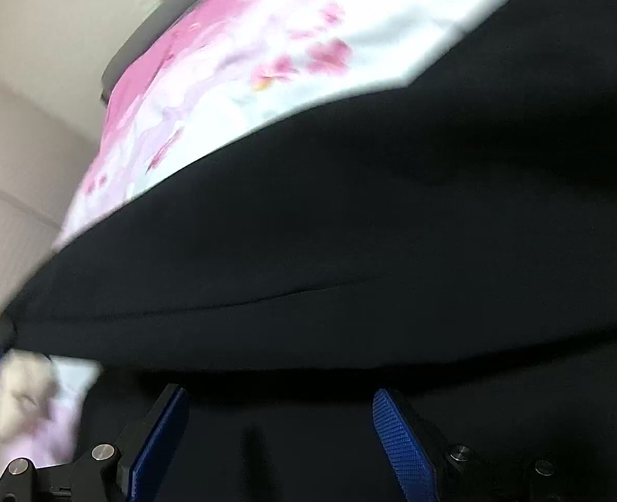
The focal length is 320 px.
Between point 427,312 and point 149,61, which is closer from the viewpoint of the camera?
point 427,312

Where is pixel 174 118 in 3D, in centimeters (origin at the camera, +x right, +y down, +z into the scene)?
(-18.2, -19.5, 39.6)

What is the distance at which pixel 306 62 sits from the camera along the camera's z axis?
22.1 centimetres

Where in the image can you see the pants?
(353,234)

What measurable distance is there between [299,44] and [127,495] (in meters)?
0.297

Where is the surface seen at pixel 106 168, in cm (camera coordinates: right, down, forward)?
(-42.9, -19.8, 57.6)

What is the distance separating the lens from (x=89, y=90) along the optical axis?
62.77 inches

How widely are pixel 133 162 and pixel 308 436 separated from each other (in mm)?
473

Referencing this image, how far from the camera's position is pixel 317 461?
11.1 centimetres

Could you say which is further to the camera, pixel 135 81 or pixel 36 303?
pixel 135 81

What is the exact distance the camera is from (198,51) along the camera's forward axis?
54.0cm

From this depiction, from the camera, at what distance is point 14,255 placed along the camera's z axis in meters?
0.971

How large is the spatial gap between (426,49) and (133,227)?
212 millimetres

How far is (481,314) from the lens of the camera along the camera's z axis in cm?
10.3

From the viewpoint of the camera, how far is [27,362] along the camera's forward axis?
0.945 feet

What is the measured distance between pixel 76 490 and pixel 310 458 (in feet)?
0.314

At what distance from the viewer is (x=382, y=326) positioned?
11.6 centimetres

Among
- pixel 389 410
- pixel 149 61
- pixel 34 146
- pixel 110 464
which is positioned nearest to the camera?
pixel 110 464
